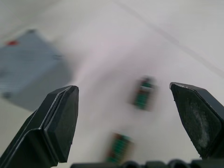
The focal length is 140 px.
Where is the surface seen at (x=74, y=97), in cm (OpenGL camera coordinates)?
(-2.3, -1.0, -8.9)

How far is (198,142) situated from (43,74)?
5.78 inches

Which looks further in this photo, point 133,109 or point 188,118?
point 133,109

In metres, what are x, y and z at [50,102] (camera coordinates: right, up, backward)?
(-0.030, -0.010, -0.069)

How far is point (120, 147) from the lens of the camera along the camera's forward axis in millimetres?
150

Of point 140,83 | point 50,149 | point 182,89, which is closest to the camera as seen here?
point 50,149

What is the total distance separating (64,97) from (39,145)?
0.97 inches

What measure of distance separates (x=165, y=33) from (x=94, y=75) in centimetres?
14.0

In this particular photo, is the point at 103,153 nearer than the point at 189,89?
No

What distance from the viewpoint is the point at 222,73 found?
7.58 inches

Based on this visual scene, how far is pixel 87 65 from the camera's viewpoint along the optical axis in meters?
0.20

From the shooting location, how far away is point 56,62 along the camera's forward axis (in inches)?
5.95

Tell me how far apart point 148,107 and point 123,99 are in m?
0.03

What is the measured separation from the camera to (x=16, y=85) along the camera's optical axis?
0.14 metres

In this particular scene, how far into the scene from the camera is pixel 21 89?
0.456ft

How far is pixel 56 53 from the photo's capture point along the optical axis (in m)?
0.16

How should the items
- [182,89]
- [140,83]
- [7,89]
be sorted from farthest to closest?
[140,83] > [7,89] > [182,89]

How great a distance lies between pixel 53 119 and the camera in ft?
0.20

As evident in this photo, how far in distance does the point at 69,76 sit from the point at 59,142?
5.20 inches

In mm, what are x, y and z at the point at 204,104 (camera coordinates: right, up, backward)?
(46, -11, -67)

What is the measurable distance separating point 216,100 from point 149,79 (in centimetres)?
12.1

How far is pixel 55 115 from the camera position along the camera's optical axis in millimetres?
63
